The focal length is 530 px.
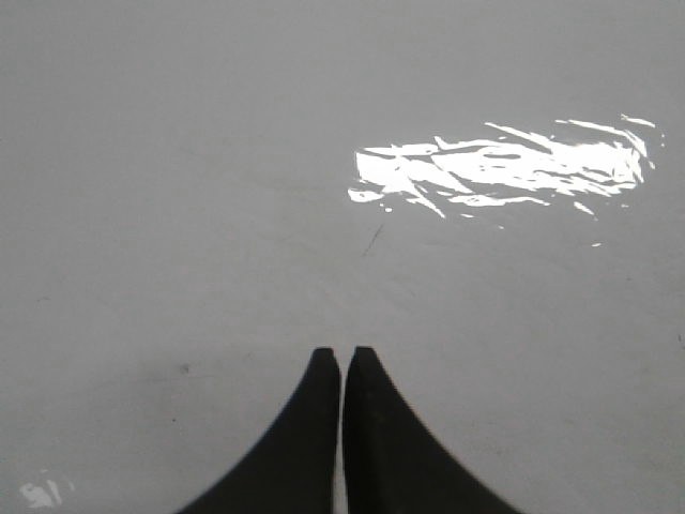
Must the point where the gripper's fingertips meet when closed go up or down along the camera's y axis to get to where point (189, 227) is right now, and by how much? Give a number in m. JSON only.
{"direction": "up", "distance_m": 0.036}

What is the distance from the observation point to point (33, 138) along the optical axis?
231mm

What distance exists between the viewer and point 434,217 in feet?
0.719

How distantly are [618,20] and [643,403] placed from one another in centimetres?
17.7

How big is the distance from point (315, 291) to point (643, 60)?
0.187m

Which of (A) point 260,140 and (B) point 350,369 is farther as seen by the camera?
(A) point 260,140

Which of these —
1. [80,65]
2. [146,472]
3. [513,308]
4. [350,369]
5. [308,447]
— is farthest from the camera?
[80,65]

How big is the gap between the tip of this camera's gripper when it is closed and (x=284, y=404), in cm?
8.1

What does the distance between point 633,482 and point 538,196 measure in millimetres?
110

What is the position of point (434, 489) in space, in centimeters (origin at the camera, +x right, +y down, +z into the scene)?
(1.1, 3.2, 6.6)

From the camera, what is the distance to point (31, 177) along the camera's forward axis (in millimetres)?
224

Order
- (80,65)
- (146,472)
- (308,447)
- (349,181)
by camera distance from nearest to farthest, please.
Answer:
(308,447) → (146,472) → (349,181) → (80,65)

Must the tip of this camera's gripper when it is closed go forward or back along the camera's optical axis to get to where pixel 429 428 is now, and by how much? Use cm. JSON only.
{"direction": "forward", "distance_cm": 6.9}

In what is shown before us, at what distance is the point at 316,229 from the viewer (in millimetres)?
217

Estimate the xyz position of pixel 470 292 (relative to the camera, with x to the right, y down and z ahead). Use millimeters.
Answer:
(50, 22, 206)

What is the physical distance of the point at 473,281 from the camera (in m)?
0.208

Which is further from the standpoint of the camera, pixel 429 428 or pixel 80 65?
pixel 80 65

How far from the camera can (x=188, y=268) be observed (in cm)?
21.0

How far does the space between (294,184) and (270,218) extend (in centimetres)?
1.9

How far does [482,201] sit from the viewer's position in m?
0.222

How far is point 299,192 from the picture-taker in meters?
0.224

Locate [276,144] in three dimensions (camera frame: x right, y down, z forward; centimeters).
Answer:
(-2.9, -4.0, 23.3)

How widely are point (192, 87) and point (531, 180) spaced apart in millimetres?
157

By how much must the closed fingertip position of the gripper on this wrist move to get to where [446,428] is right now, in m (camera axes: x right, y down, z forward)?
(0.037, 0.034, 0.069)

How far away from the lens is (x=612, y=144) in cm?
23.2

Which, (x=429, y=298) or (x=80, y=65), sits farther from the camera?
(x=80, y=65)
